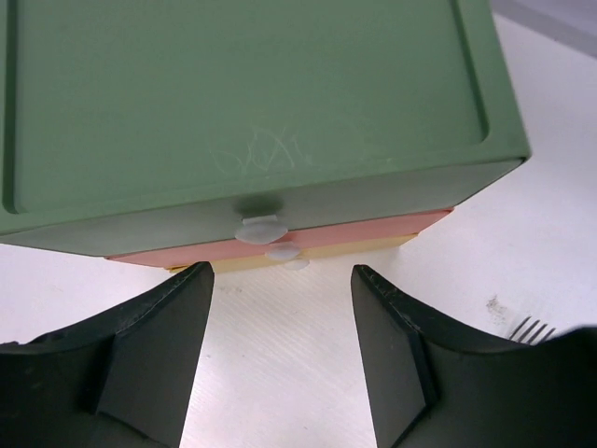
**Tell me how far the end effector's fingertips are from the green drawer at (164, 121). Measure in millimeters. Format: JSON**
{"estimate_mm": 71}

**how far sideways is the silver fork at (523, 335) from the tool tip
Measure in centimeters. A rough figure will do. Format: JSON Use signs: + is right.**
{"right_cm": 20}

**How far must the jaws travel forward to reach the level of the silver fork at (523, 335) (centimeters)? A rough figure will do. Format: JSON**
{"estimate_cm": 4}

